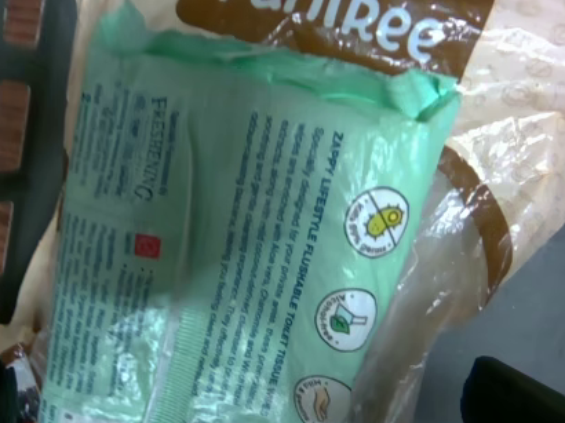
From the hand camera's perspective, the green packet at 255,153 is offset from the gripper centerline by 4.7cm up.
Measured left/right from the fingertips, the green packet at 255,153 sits 0.7cm to the right.
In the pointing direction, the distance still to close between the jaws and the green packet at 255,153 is 1.1cm.
